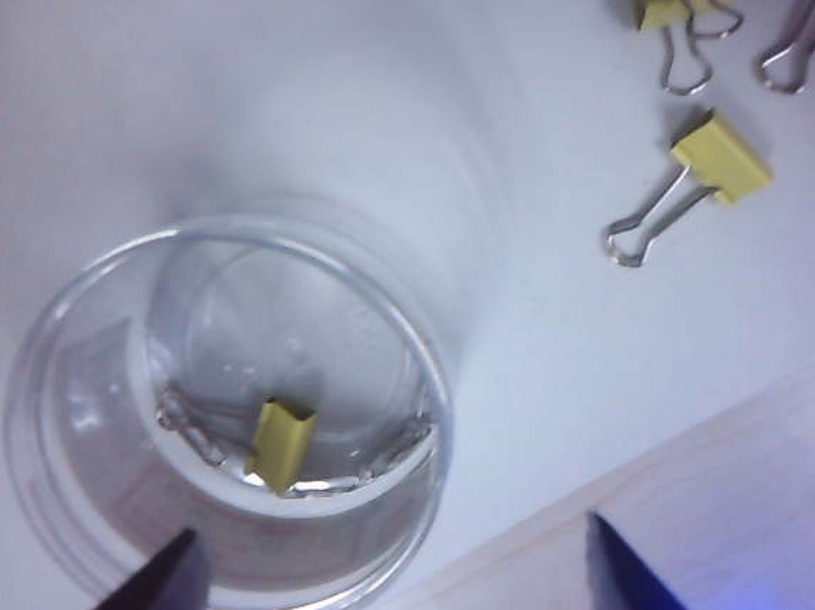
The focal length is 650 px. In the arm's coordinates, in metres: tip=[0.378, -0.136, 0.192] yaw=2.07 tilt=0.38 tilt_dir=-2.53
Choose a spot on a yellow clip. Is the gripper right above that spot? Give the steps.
Yellow clip: at (283, 426)
Spot straight below the gripper: (443, 355)
Offset right in the picture: about -0.049 m
Offset up in the picture: about -0.022 m
Picture right, in the arm's axes = (cos(yaw), sin(yaw)) = (cos(2.07), sin(2.07)) = (-0.479, 0.878)
Picture up, in the arm's axes = (-sin(yaw), cos(yaw)) = (-0.878, -0.479)
Move = offset right * picture right + offset up * picture up = -0.049 * (-0.479, 0.878) + (-0.022) * (-0.878, -0.479) = (0.043, -0.032) m
Target = tip + move = (0.378, -0.136) + (0.043, -0.032) = (0.421, -0.168) m
Distance to move = sqrt(0.043^2 + (-0.032)^2) = 0.054 m
Lined up (within 0.02 m)? 0.054 >= 0.02, so no
